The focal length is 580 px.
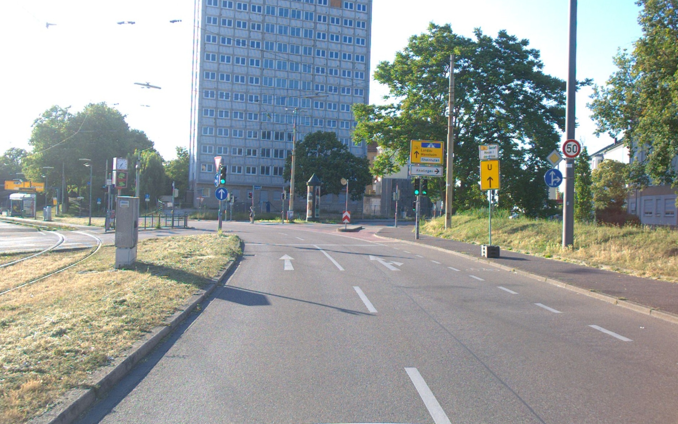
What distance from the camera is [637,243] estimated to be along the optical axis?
1643 centimetres

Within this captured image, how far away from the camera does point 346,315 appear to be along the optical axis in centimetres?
856

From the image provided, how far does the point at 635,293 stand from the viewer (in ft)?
34.5

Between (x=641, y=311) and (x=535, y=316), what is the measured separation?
187 cm

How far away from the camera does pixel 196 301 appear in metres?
9.08

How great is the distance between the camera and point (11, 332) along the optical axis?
21.4 feet

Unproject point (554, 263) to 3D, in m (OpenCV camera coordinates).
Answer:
(6.04, 1.37, 16.27)

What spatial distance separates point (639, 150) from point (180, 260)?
20.9 metres

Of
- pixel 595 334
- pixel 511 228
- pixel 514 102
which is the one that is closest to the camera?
pixel 595 334

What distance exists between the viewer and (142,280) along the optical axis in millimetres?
11066

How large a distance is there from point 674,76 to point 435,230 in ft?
53.5

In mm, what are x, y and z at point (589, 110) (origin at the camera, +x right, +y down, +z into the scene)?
(11516, -4467, 26608)

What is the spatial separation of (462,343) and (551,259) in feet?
39.2

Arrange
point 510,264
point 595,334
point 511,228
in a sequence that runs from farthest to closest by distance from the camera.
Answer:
point 511,228, point 510,264, point 595,334

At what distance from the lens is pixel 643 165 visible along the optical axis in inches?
994

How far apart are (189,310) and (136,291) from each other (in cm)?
187

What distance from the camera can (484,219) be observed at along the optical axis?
1220 inches

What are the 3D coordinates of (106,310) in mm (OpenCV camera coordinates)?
(-3096, 1254, 7795)

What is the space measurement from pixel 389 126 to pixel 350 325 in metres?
46.2

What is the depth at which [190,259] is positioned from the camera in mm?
15072

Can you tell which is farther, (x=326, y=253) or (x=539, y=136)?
(x=539, y=136)

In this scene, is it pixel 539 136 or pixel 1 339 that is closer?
pixel 1 339

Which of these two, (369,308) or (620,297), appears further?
(620,297)
